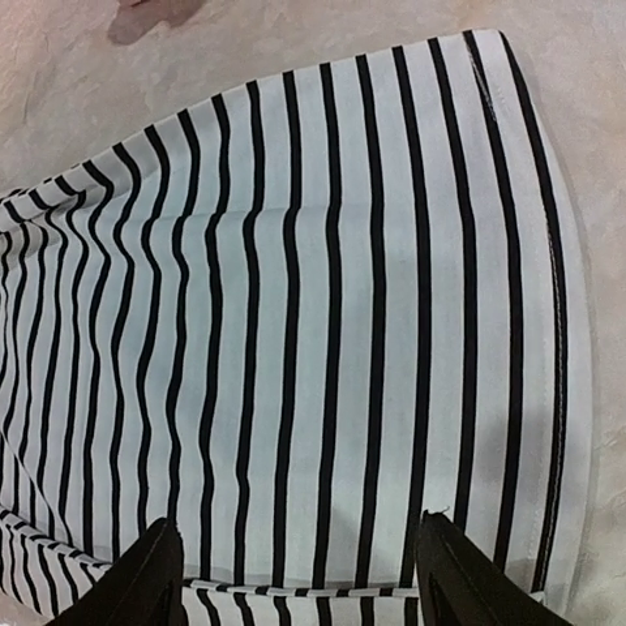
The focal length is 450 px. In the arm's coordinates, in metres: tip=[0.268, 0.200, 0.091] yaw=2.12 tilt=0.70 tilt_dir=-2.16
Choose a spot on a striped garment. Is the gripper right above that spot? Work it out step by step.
Striped garment: at (284, 326)
Spot straight below the gripper: (365, 478)
Error right in the image ≈ -0.033 m
Error up in the image ≈ 0.063 m
Image right, in the arm's axes = (cos(yaw), sin(yaw)) = (cos(2.12), sin(2.12)) = (-0.522, 0.853)
Image up, in the arm's axes = (-sin(yaw), cos(yaw)) = (-0.853, -0.522)
Move = error right × image right + error up × image up = -0.033 × (-0.522, 0.853) + 0.063 × (-0.853, -0.522) = (-0.037, -0.061) m
New position = tip + move = (0.268, 0.200) + (-0.037, -0.061) = (0.231, 0.139) m
Length of the move = √((-0.037)² + (-0.061)²) = 0.071 m
Lined up (within 0.02 m)? 0.071 ≥ 0.02, so no
